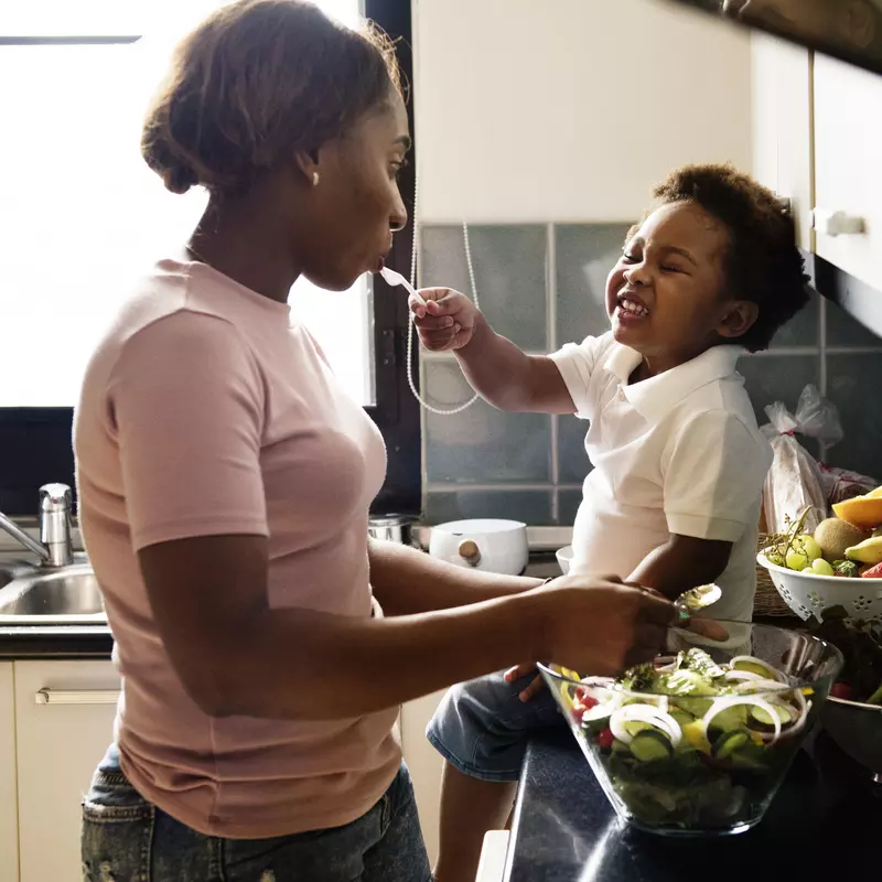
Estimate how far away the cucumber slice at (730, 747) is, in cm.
98.2
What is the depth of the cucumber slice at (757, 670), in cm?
112.5
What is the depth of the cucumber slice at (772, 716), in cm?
98.5
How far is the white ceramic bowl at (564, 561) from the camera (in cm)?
195.8
